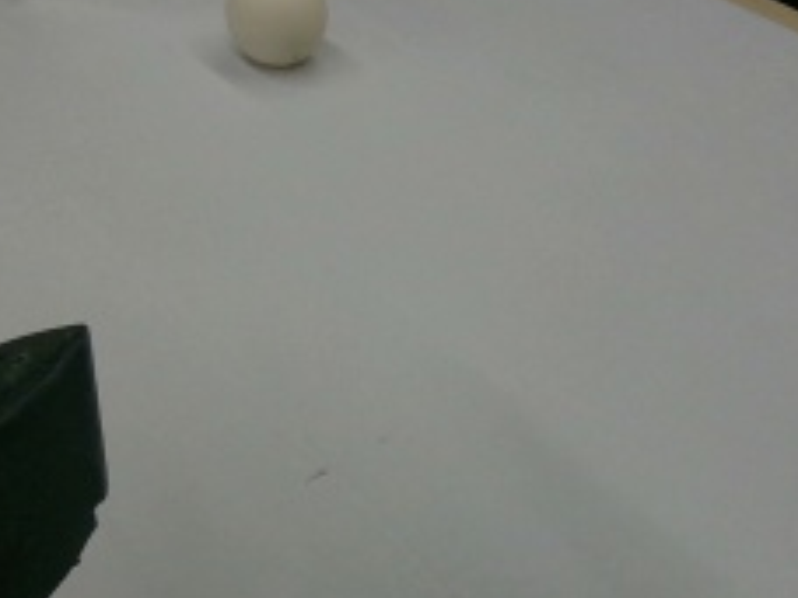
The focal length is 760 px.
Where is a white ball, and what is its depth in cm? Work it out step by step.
Position in the image: (274, 1)
Edges: (229, 12), (327, 12)
Size in the image = 327 − 229 = 98 px
Actual size ≈ 3.7 cm
Depth = focal length × actual size / size in the image = 760 × 3.7 / 98 = 28.7 cm
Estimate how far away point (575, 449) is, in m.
0.20
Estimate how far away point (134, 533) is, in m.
0.16
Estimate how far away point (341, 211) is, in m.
0.25
